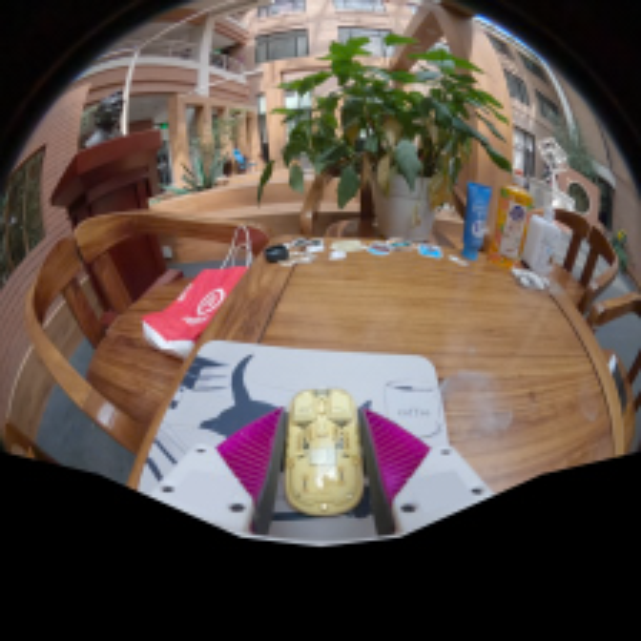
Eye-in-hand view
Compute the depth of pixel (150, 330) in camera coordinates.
465 mm

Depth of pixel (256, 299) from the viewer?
347 mm

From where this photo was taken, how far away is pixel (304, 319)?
311 mm

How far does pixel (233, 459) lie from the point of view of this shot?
94 mm

